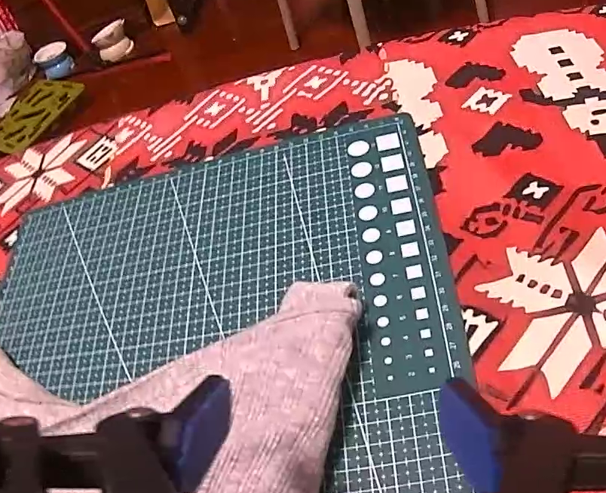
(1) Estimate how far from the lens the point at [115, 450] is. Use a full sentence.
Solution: The distance between the lens and the point at [115, 450] is 77 mm.
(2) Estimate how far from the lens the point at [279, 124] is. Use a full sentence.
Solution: The distance between the lens and the point at [279, 124] is 390 mm.
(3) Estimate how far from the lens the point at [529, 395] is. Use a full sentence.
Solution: The distance between the lens and the point at [529, 395] is 239 mm.
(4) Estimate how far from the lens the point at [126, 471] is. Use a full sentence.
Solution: The distance between the lens and the point at [126, 471] is 71 mm.
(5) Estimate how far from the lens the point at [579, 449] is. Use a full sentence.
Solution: The distance between the lens and the point at [579, 449] is 74 mm.
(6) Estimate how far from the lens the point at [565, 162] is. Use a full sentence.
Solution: The distance between the lens and the point at [565, 162] is 315 mm.
